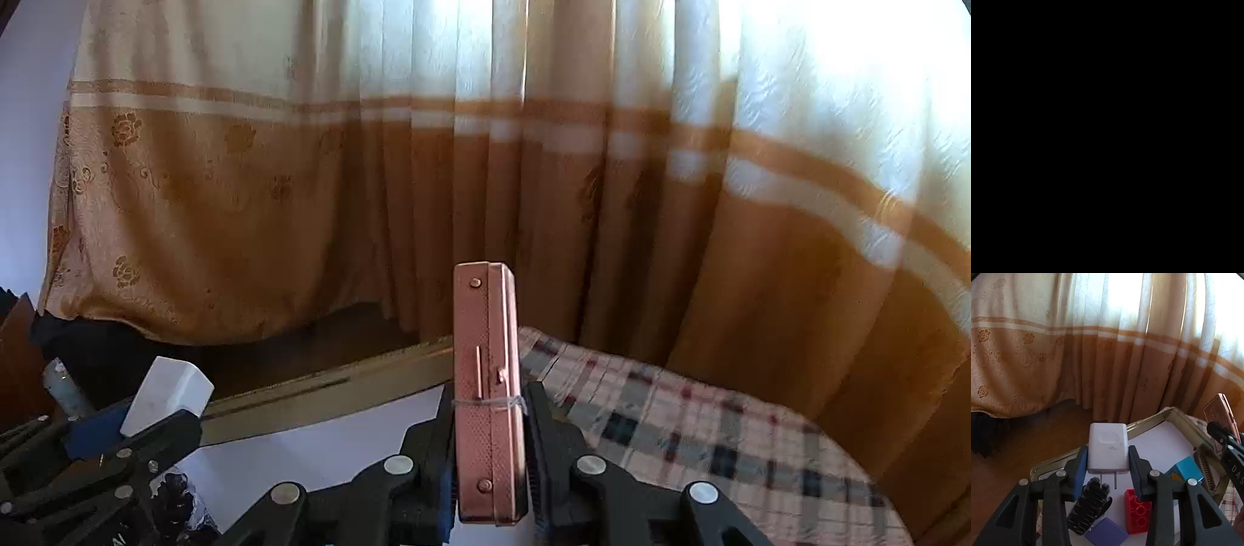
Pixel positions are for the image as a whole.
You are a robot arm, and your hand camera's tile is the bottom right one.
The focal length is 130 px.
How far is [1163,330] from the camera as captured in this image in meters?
0.391

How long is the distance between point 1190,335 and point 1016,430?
1387 millimetres

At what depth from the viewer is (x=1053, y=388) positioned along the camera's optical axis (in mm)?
1009

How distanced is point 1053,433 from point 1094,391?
50.0 centimetres

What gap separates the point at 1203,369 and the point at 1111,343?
1.655 ft

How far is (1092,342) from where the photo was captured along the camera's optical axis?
2.515ft

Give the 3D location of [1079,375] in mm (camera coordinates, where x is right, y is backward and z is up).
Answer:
(-230, -1027, 282)

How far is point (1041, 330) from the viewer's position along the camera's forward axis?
0.688 metres

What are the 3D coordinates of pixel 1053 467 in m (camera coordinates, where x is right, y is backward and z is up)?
(-0.073, -0.149, -0.077)

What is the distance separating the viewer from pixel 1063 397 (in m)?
1.188

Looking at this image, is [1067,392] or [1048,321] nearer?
[1048,321]

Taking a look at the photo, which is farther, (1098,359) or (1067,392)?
(1067,392)

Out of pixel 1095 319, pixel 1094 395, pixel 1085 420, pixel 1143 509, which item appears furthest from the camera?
pixel 1085 420

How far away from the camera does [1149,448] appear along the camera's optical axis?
21.6 centimetres

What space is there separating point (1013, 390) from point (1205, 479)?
3.262 feet

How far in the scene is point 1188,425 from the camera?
0.229 metres

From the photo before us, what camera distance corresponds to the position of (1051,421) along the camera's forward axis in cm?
110.3
